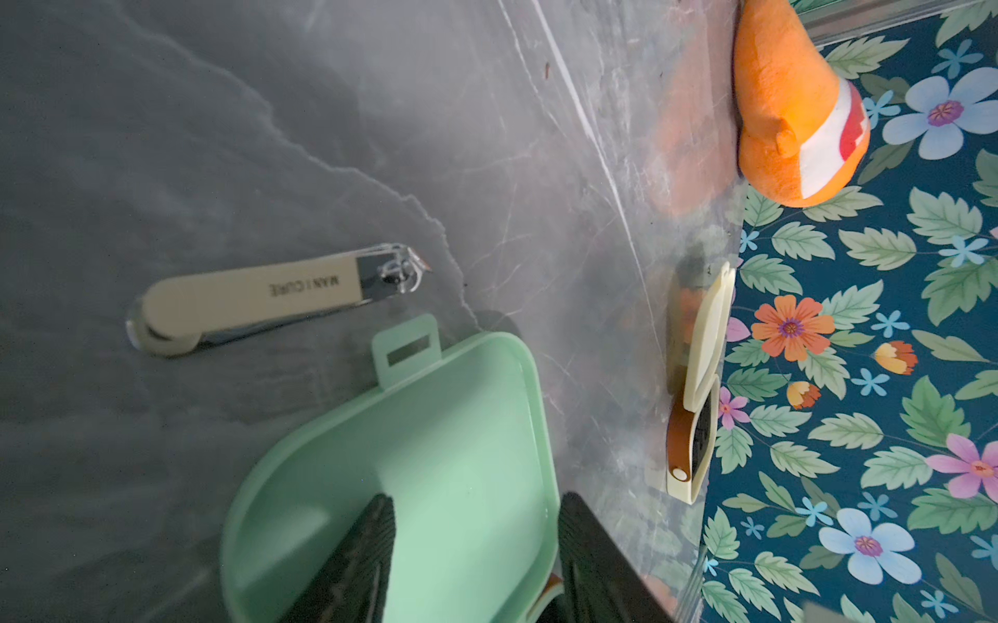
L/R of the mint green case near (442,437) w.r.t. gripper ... Left.
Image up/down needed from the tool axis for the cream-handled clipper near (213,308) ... Up.
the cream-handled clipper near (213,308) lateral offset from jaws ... 0.054 m to the left.
